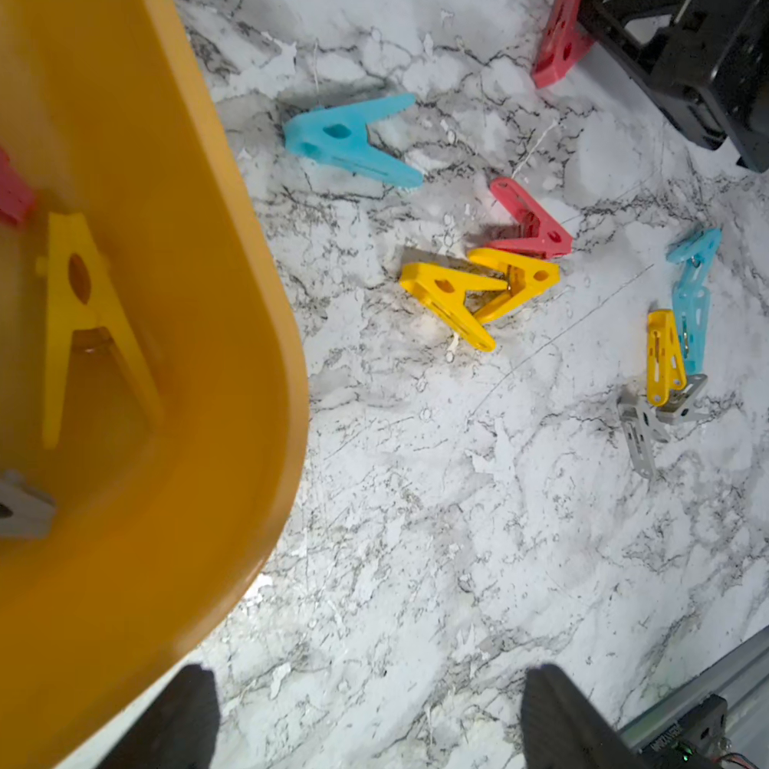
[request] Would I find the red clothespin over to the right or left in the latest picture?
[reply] Right
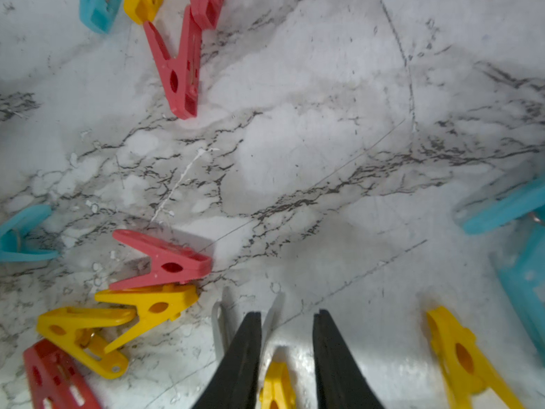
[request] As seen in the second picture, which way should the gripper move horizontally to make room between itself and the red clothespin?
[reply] Right
